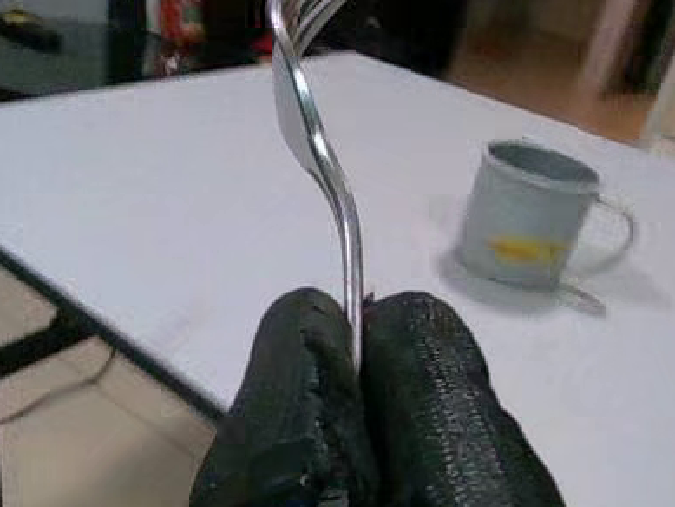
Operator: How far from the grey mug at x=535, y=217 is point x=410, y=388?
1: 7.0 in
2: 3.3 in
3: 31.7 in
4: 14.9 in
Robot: 4
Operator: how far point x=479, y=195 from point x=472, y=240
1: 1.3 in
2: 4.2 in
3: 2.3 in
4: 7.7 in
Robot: 1
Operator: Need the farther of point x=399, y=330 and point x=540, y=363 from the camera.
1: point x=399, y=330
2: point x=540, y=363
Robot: 2
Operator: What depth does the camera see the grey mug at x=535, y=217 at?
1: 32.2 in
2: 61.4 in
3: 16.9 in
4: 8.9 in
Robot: 3
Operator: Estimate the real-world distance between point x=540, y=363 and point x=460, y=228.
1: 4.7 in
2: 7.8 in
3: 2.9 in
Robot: 1
